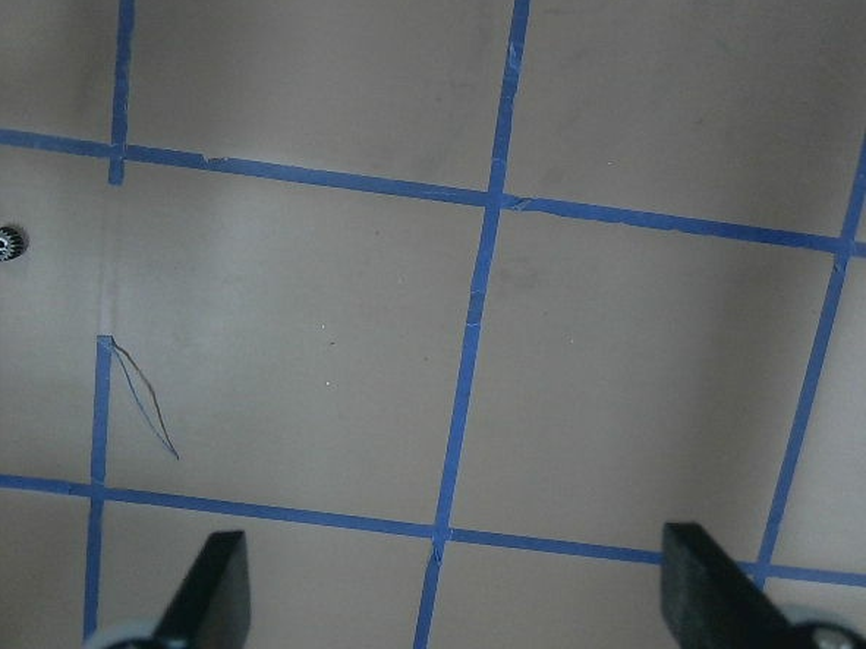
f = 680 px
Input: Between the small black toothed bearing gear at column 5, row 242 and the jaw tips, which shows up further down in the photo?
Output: In the photo, the jaw tips appear further down.
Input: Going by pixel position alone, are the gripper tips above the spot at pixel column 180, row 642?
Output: Yes.
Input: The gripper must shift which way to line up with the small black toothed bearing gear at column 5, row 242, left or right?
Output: Left, as far as I can tell.
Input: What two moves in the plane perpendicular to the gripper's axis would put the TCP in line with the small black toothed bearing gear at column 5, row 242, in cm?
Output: Shift 27.1 centimeters to the left and 6.2 centimeters up.
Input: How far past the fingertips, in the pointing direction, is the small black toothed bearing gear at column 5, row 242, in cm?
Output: 29.2 centimeters more.
